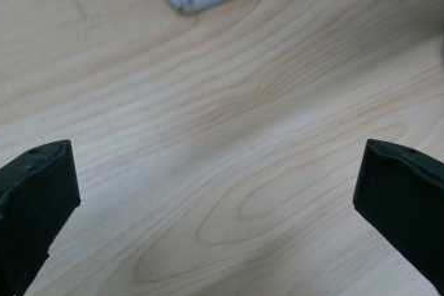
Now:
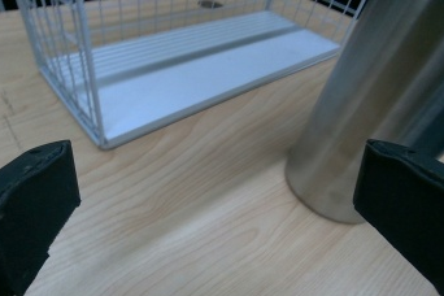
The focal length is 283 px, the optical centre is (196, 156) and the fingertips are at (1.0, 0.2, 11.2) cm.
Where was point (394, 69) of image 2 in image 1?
out of view
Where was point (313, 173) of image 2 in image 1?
out of view
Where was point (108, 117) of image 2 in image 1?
out of view
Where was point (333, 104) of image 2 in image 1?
out of view
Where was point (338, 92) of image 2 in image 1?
out of view
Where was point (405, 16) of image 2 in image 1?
out of view
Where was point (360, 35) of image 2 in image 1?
out of view
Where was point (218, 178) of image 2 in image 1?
[345, 55]
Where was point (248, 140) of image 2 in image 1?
[385, 7]
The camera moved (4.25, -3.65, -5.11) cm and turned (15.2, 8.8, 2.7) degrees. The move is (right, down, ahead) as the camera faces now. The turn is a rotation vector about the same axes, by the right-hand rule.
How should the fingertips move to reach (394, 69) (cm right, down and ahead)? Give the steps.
Match in image 1: out of view, so can't triangulate
Estimated depth: about 15.8 cm
Right of the camera: about 11.2 cm
Down from the camera: about -4.9 cm
From the fingertips = (right, down, depth) - fingertips = (11.2, -4.9, 15.8) - (1.0, 0.2, 11.2) = (10.2, -5.1, 4.6) cm
Between the fingers? no
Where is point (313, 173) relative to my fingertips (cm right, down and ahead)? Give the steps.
Match in image 1: out of view, so can't triangulate
Estimated depth: about 22.5 cm
Right of the camera = (x - centre x) * depth / focal length = (313 - 196) * 22.5 / 283 = 9.3 cm
Down from the camera = (y - centre y) * depth / focal length = (173 - 156) * 22.5 / 283 = 1.4 cm
From the fingertips = (right, down, depth) - fingertips = (9.3, 1.4, 22.5) - (1.0, 0.2, 11.2) = (8.3, 1.2, 11.3) cm
Between the fingers? no
